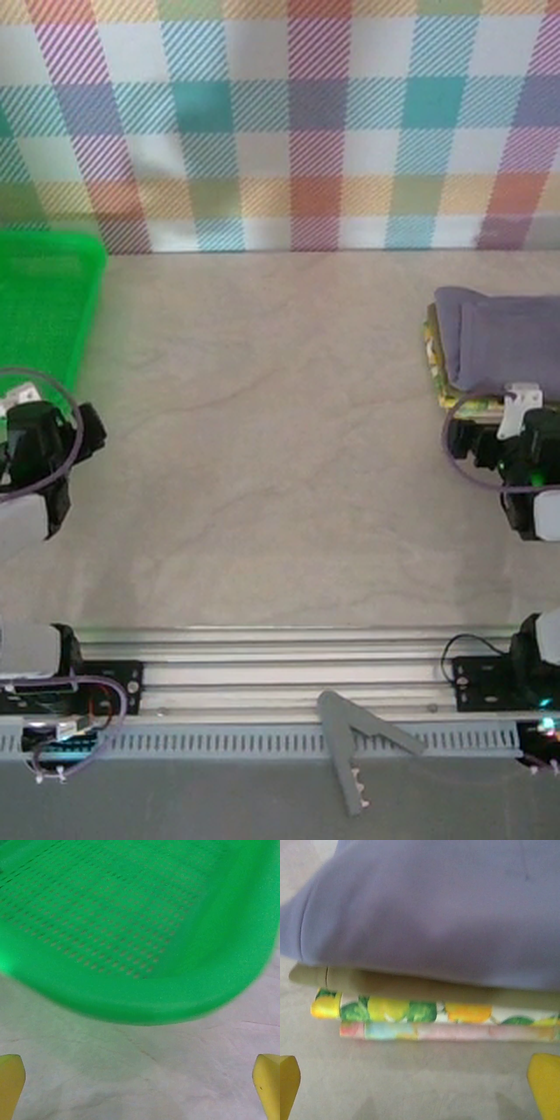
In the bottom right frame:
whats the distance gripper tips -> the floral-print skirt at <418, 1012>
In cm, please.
3.3 cm.
